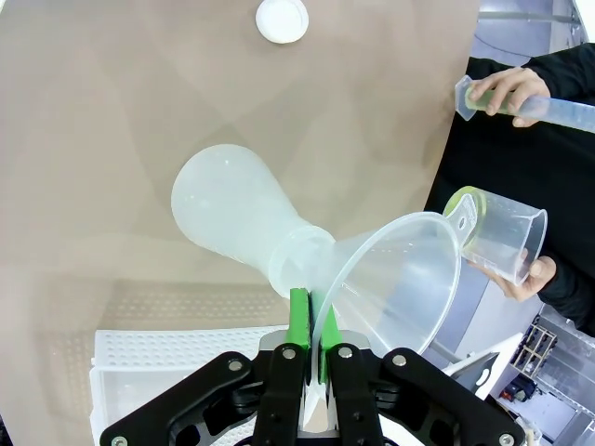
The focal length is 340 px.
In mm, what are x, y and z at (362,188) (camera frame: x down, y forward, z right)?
(-51, 428, 81)

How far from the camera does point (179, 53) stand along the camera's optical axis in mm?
262

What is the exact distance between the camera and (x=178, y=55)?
261 mm

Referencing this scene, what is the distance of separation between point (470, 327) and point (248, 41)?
3757 mm

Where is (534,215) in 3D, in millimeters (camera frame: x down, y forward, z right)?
(-15, 332, 279)

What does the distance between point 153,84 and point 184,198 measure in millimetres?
109

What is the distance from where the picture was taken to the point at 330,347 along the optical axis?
10.9 cm

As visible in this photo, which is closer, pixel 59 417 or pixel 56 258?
pixel 56 258

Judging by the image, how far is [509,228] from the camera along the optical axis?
352 mm

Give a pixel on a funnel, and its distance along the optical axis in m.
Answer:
[400,280], 0.179 m

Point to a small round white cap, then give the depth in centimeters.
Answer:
[281, 19], 29.0 centimeters

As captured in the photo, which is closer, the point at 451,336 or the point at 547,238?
the point at 547,238

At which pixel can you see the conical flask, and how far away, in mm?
(237,218), 233 mm

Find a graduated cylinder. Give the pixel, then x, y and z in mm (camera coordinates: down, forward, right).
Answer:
[548,111], at (-145, 321, 313)

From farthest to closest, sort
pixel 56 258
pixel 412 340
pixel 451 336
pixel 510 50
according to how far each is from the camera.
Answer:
pixel 451 336, pixel 510 50, pixel 56 258, pixel 412 340

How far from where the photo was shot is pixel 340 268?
0.404ft

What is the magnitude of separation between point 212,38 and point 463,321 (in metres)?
3.56

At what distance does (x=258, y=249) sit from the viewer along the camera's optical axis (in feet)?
0.67

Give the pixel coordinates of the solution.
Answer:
(455, 201)

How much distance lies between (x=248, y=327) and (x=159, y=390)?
0.483 ft

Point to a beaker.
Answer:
(507, 233)

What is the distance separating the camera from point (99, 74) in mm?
231

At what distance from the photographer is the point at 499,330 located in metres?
3.95
